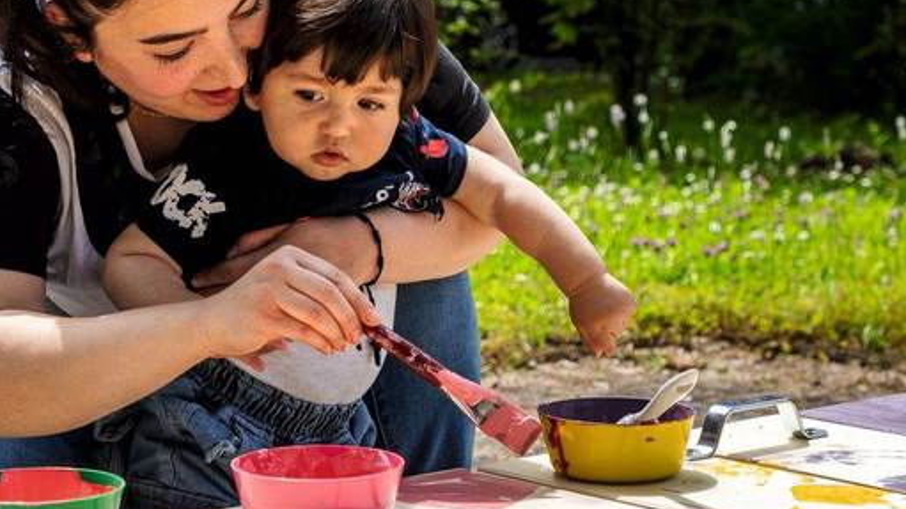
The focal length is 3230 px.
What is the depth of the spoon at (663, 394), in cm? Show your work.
Opposite edges: (626, 426), (698, 370)
Physical size parallel to the image plane ≈ 7.4 cm
Apparent size = √((698 - 626)² + (426 - 370)²) = 91 px
Distance from the camera = focal length · physical size / apparent size = 3230 · 7.4 / 91 = 262.7 cm
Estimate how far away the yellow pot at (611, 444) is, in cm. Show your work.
Opposite edges: (542, 438), (691, 434)
Physical size parallel to the image plane ≈ 12.0 cm
Apparent size = √((691 - 542)² + (438 - 434)²) = 149 px
Distance from the camera = focal length · physical size / apparent size = 3230 · 12.0 / 149 = 260.1 cm
